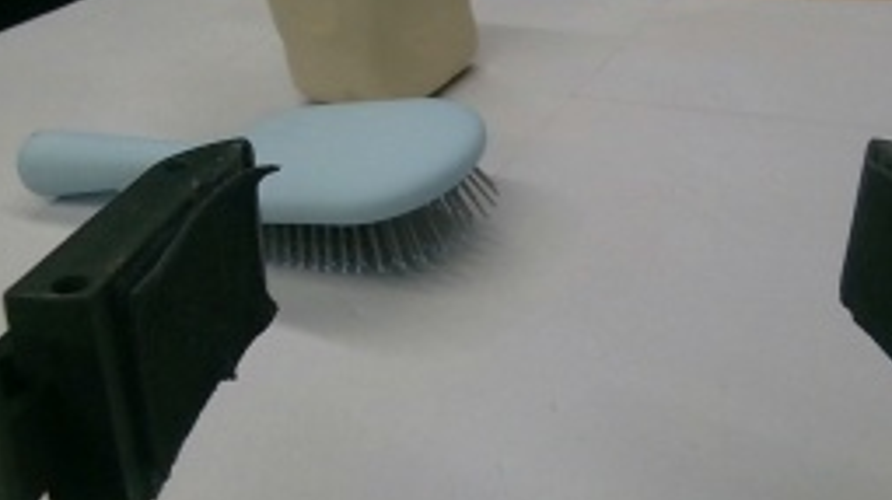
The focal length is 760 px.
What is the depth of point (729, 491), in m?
0.171
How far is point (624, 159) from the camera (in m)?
0.303
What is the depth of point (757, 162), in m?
0.287
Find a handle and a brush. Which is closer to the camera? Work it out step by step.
Handle: pixel (75, 162), depth ≈ 32.0 cm
Brush: pixel (376, 194), depth ≈ 23.3 cm
Depths: 23.3 < 32.0
Answer: brush
